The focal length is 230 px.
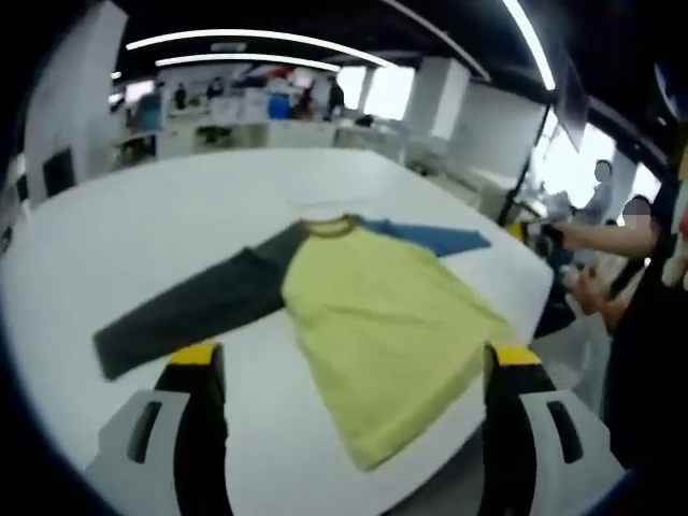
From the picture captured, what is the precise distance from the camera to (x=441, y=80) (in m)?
3.136

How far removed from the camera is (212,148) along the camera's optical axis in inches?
127.53

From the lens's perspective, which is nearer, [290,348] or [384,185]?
[290,348]

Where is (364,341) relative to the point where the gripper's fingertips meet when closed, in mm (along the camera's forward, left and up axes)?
(162, -19, -69)

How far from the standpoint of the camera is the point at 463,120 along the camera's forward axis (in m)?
4.061

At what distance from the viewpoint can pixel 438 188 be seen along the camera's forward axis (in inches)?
38.84

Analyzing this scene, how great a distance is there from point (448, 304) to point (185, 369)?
396mm

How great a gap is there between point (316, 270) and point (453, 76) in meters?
4.700

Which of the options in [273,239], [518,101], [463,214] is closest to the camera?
[273,239]

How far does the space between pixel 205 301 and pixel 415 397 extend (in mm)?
309

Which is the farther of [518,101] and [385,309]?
[518,101]

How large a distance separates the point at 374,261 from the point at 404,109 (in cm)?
508.3

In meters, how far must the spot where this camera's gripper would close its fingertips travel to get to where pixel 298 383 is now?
0.155

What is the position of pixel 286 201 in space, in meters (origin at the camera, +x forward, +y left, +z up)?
(0.562, 0.169, 0.127)

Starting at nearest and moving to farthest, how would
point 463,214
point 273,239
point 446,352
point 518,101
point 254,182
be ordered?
point 446,352
point 273,239
point 254,182
point 463,214
point 518,101

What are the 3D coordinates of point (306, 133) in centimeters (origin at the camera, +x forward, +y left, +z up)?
(223.4, 49.7, 128.0)

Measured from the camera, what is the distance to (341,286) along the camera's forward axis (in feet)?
1.183

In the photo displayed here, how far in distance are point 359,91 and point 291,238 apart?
19.898 ft

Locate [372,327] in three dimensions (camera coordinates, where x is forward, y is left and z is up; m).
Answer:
(0.309, -0.028, -0.107)

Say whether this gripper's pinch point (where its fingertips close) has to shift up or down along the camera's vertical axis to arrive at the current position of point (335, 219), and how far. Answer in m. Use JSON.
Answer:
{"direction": "up", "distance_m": 0.123}

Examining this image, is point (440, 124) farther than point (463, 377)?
Yes

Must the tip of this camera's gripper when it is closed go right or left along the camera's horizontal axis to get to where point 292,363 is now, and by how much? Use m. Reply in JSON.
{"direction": "left", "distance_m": 0.069}

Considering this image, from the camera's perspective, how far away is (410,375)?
0.254m

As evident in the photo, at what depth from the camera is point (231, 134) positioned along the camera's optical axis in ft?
12.405

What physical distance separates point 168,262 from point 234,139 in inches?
185.94

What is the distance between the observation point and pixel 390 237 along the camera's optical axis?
51.6 cm

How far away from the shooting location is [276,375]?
0.743 feet
